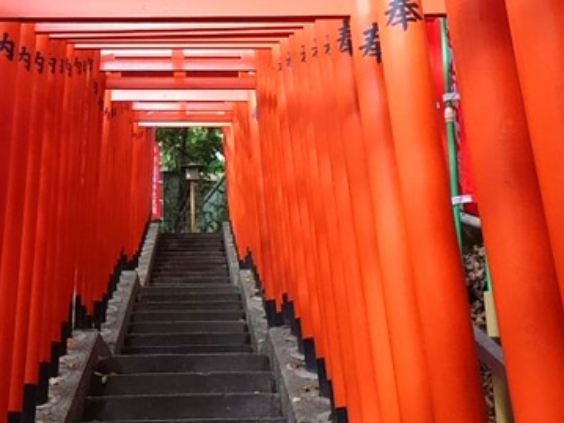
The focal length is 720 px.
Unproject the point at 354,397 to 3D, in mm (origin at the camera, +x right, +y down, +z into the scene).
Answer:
(427, 1142, 4675)

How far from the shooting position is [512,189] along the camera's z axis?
2126 mm

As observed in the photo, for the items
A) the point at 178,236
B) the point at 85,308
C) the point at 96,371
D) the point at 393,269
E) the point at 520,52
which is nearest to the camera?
the point at 520,52

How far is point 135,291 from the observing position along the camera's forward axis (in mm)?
10233

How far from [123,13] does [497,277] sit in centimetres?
322

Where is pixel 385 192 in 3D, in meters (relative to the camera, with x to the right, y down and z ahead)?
(0.48, -0.09, 3.51)

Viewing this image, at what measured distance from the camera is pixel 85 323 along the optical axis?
8.15 m

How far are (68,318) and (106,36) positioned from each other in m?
2.94

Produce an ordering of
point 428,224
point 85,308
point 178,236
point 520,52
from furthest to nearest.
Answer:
point 178,236 > point 85,308 > point 428,224 > point 520,52

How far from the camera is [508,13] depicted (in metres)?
1.98

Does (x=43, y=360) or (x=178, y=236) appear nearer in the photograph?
(x=43, y=360)

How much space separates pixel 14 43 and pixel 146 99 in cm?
570

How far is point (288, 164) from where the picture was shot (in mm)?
7098

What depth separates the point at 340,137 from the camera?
4689 mm

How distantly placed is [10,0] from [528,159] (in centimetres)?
326

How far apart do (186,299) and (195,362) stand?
3.29 m

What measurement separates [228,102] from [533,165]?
10.4m

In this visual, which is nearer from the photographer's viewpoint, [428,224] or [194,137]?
[428,224]

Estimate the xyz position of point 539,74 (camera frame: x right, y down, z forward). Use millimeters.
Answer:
(604, -328, 1812)

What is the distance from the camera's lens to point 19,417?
4.96 m

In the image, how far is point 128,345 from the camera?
8.43 m

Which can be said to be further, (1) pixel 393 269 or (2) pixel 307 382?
(2) pixel 307 382

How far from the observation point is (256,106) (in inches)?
360
